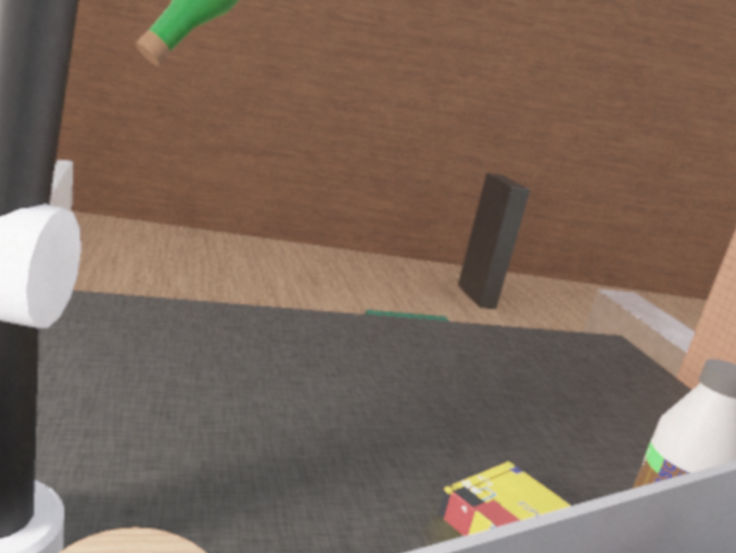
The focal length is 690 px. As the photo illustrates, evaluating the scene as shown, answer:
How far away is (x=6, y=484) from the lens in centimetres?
35.9

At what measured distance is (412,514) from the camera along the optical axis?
52.7cm

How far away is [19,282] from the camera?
0.30 metres

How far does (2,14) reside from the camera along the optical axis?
11.77 inches

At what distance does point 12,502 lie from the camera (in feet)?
1.20

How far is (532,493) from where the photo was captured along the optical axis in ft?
1.78

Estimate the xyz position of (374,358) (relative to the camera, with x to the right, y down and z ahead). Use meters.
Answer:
(0.005, 0.090, 0.762)

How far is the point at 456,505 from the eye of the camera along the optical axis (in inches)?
20.40

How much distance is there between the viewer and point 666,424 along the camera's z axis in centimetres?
49.0

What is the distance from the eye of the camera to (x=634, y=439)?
711 mm
